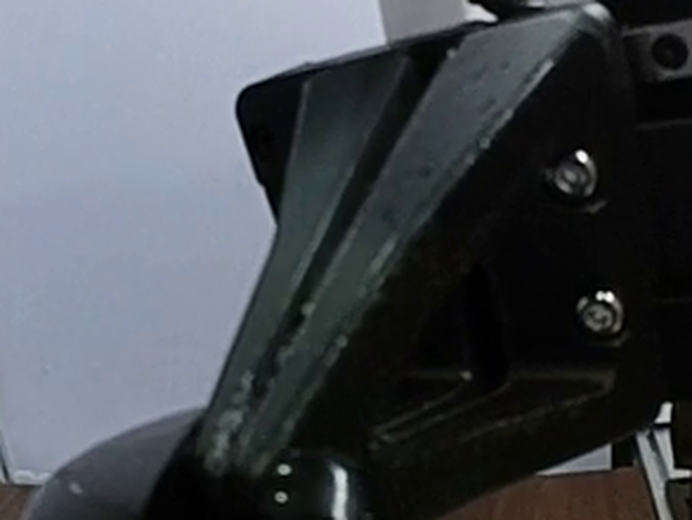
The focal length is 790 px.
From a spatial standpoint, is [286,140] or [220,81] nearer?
[286,140]

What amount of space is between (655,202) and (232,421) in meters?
0.07

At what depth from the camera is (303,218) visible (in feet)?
0.32

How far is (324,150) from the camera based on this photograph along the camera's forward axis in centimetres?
10.9

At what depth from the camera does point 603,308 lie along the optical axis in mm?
107

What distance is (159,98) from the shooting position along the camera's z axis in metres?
0.75

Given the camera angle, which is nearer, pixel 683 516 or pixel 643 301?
pixel 643 301

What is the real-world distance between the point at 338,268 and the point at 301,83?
0.183ft

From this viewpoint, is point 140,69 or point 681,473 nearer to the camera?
point 681,473

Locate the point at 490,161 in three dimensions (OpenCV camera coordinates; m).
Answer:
(0.016, -0.011, 0.089)

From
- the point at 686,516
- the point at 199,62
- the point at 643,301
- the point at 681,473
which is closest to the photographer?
the point at 643,301

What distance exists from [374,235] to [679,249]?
0.06 m

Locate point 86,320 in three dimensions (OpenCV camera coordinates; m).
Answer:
(-0.280, 0.065, 0.823)

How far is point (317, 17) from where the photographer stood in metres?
0.70

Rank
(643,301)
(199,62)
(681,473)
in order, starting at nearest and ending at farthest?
(643,301), (681,473), (199,62)

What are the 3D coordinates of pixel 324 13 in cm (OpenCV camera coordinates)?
(-1.9, -22.6, 70.3)

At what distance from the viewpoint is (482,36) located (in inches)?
4.30

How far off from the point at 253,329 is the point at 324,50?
65.4cm

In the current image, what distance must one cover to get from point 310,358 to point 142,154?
2.390ft

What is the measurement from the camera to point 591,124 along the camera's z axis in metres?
0.10

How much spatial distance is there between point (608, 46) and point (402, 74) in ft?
0.10

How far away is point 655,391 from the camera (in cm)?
11.1

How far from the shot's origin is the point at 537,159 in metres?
0.09
